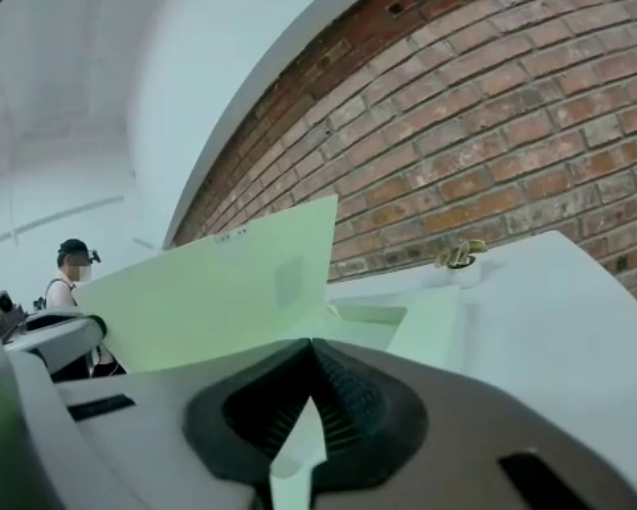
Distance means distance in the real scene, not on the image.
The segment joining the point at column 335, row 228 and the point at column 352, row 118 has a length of 0.320 meters.
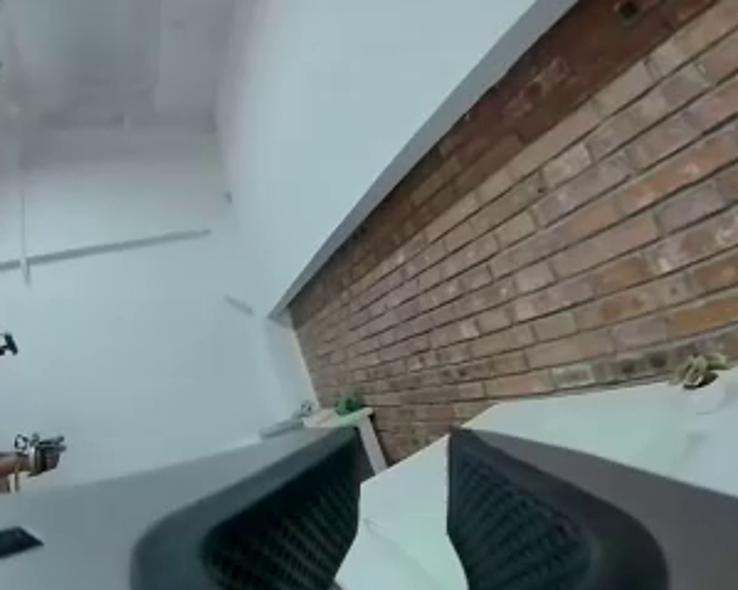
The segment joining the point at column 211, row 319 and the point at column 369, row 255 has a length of 1.481 meters.
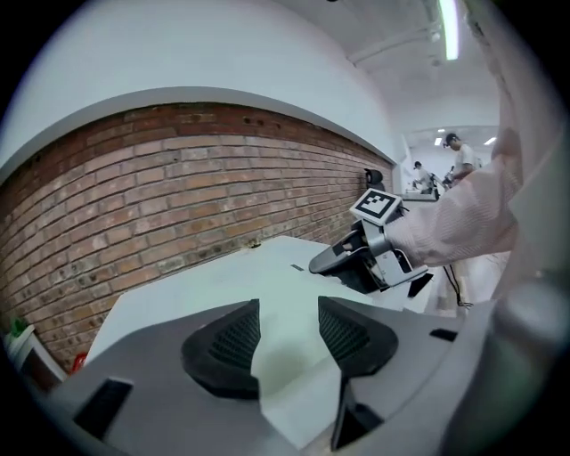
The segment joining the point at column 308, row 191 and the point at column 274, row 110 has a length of 0.510 meters.
